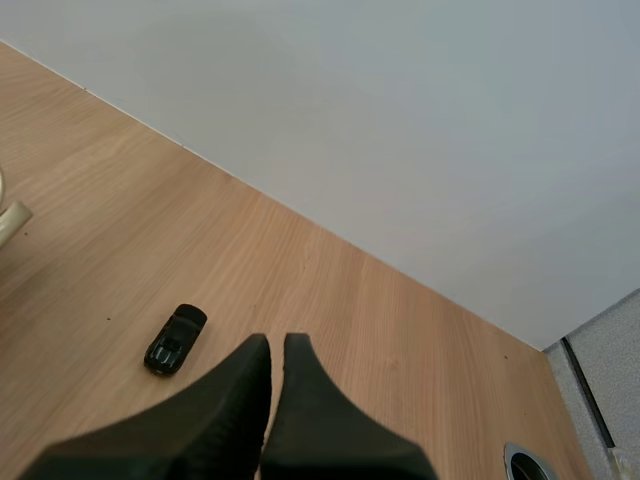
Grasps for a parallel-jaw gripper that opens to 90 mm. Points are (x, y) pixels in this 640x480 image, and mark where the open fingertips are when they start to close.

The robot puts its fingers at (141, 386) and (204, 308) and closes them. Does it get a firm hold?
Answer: Yes

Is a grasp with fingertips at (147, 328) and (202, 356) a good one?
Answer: Yes

